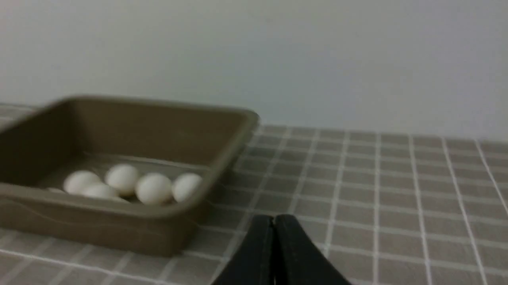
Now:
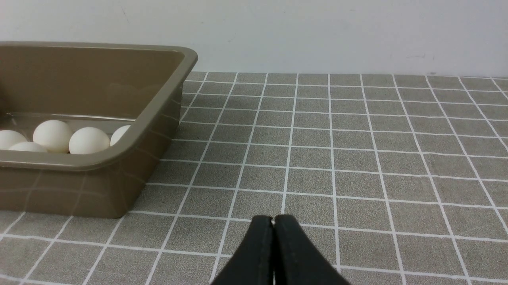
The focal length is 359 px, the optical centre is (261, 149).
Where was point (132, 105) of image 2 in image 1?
[192, 152]
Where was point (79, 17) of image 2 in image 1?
[154, 70]
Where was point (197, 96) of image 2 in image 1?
[250, 146]
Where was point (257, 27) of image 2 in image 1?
[311, 86]
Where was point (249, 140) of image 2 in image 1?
[297, 193]
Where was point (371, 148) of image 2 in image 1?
[419, 212]
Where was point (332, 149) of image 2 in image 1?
[379, 210]
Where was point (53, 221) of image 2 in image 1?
[115, 256]
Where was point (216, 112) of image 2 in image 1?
[267, 163]
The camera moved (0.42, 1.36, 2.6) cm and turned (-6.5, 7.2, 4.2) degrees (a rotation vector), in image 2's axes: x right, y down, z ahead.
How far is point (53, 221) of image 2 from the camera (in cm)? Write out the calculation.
Same point in image 1: (115, 256)
Lens distortion: small
Corrected for the turn = (115, 256) rotated by (6.5, -7.2, -4.2) degrees = (72, 230)
Parallax in x = 72 - 53 = 19 px
Pixels from centre = 72 - 261 = -189 px
Depth = (focal length * move right - pixels from centre * move ahead) / parallax = (359 * 0.42 - (-189) * 2.6) / 19 = (150.78 - (-491.4)) / 19 = 642.18 / 19 = 33.8 cm
